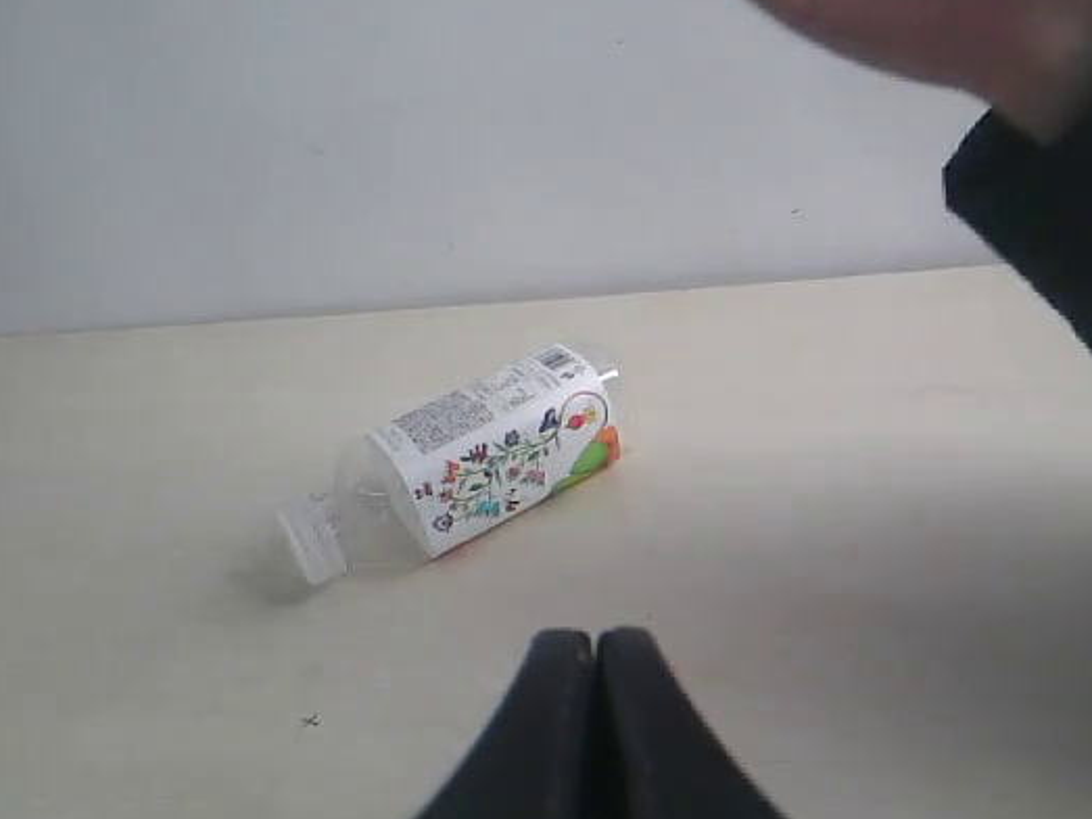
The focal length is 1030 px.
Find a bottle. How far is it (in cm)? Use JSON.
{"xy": [470, 475], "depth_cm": 49.4}
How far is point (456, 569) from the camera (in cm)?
50.6
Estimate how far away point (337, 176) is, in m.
0.749
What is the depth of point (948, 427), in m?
0.514
